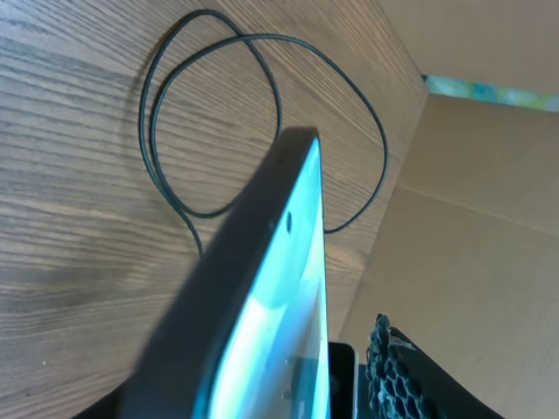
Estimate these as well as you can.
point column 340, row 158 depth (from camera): 60.6 cm.
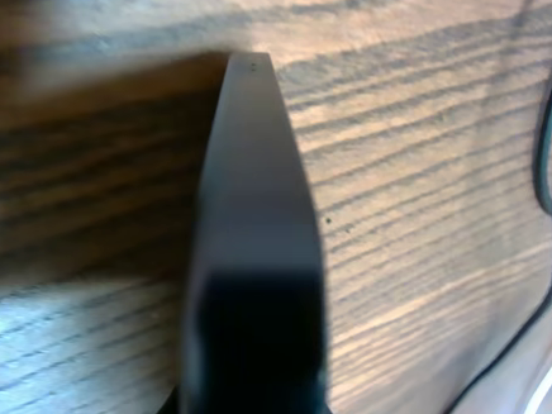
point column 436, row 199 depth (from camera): 15.6 cm.
